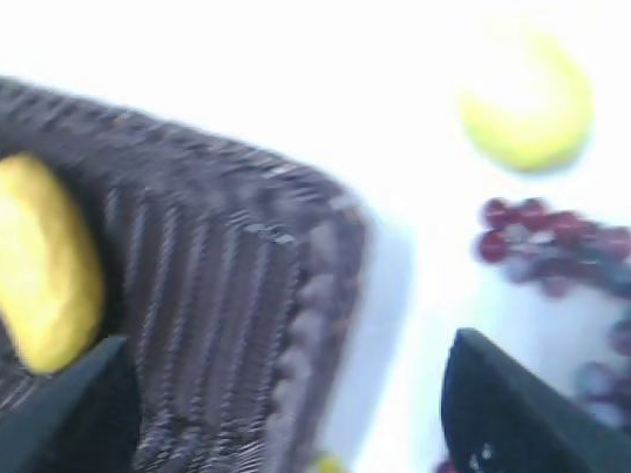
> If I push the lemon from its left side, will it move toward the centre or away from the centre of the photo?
away from the centre
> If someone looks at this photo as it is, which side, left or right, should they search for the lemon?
right
